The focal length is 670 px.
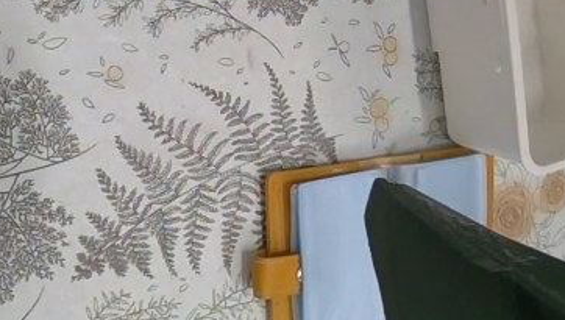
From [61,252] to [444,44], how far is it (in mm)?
243

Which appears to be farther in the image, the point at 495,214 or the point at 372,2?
the point at 495,214

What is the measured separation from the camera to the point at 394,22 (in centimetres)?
39.1

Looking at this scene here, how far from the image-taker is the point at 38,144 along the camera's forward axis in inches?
11.64

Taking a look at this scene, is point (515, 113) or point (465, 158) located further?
point (465, 158)

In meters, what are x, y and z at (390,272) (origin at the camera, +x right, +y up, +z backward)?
(0.021, -0.022, -0.142)

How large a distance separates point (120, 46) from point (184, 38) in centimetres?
3.3

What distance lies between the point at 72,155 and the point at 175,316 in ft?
0.324

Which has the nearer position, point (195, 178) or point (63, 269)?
point (63, 269)

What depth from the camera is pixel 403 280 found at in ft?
0.440

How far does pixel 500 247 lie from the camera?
0.109 metres

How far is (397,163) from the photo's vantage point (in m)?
0.396

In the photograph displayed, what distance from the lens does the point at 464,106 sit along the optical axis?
0.397 metres

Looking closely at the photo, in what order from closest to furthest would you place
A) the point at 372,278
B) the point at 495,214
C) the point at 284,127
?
the point at 284,127, the point at 372,278, the point at 495,214

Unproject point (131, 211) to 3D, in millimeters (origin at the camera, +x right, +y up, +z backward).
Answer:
(-74, -25, -323)

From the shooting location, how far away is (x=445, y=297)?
0.372ft

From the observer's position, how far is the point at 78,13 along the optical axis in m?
0.298

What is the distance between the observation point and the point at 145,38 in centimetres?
31.6

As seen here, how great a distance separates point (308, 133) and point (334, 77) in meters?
0.035

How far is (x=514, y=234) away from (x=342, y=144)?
0.487ft

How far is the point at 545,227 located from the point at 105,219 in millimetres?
300

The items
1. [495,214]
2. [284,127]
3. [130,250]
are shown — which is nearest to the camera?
[130,250]

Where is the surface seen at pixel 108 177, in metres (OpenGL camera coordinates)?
(-0.084, -0.008, -0.315)
